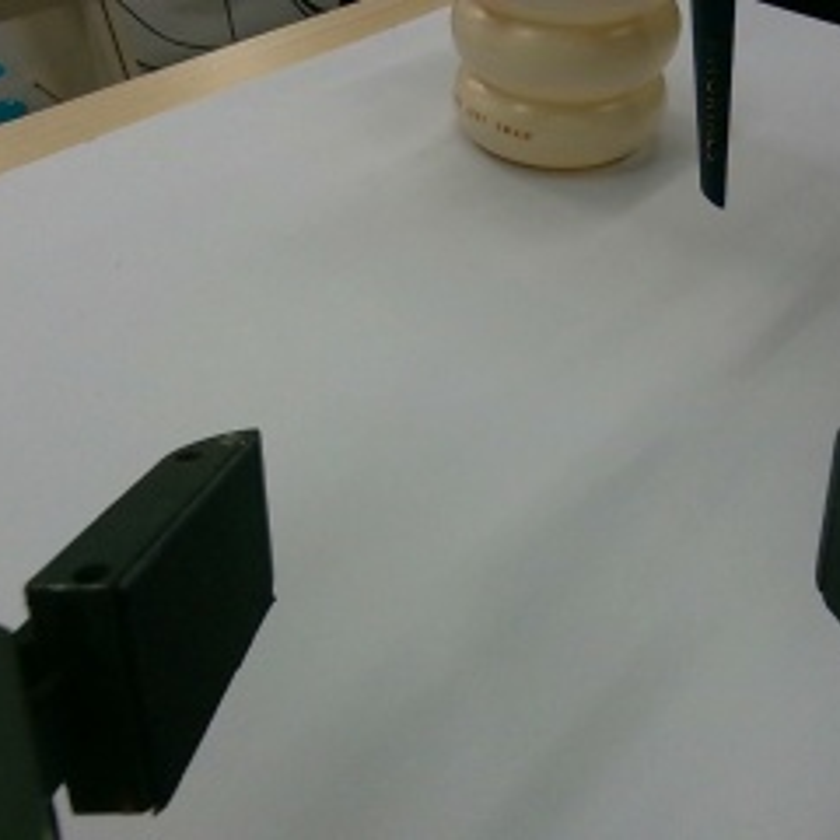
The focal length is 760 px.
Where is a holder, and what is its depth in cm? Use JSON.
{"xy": [565, 78], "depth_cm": 31.8}
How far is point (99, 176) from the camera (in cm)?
35.2
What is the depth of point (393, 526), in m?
0.224
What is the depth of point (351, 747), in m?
0.182
